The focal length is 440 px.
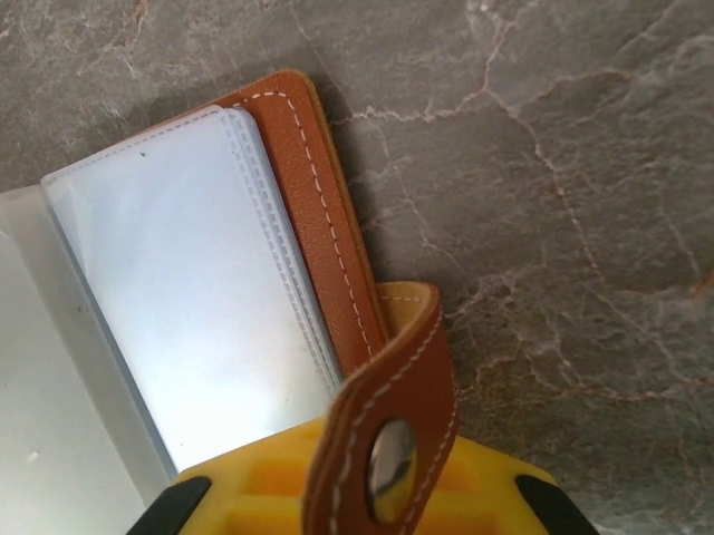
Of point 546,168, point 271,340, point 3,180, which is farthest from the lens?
point 3,180

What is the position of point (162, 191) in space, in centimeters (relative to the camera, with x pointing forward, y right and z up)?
(8.5, -3.9, 1.4)

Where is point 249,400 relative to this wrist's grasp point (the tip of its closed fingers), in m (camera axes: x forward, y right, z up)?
(0.002, -0.025, 0.005)

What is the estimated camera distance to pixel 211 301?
0.090 m

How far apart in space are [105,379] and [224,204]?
0.204 ft

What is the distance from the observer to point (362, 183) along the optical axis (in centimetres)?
7.9

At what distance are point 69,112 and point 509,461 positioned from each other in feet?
0.402

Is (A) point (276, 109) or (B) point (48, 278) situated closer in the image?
(A) point (276, 109)

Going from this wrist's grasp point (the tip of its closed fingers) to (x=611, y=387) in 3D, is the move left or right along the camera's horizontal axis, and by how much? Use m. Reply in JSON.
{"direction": "right", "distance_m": 0.041}

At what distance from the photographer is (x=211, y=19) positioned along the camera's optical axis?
3.22 inches

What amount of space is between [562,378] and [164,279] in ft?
0.264

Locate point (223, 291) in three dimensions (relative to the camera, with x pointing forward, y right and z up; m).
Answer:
(0.088, -0.028, -0.006)

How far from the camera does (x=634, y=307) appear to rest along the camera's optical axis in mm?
67

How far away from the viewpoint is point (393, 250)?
0.266 feet

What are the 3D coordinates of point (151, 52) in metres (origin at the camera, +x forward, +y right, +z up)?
(0.090, -0.044, 0.044)

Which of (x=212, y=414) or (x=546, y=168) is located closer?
(x=546, y=168)

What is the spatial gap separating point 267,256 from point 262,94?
0.094 ft

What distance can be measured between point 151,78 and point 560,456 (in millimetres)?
111

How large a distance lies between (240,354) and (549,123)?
72 mm

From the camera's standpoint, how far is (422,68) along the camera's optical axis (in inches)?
2.71

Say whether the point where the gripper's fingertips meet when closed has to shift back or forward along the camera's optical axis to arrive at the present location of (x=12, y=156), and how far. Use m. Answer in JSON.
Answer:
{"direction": "forward", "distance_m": 0.028}

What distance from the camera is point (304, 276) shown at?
0.081 meters

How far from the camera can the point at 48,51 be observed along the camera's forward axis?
0.102 metres

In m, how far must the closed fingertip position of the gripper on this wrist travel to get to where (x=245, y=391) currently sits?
0.027

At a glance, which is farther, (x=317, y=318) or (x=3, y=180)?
(x=3, y=180)

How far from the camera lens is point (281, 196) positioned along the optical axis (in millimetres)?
78

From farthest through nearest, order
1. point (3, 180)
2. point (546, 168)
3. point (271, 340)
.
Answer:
point (3, 180)
point (271, 340)
point (546, 168)
